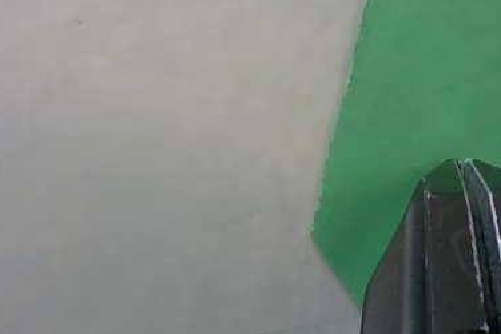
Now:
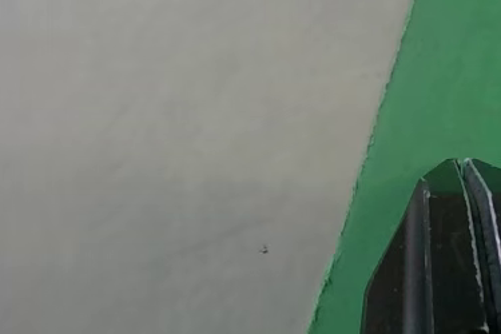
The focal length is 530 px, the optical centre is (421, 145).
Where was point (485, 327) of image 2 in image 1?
on the gripper
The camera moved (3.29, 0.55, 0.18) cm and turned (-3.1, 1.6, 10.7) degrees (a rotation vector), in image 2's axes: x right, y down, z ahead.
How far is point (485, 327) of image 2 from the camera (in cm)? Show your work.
In image 1: it moves with the camera, so can't triangulate
Estimated depth ~ 6.0 cm
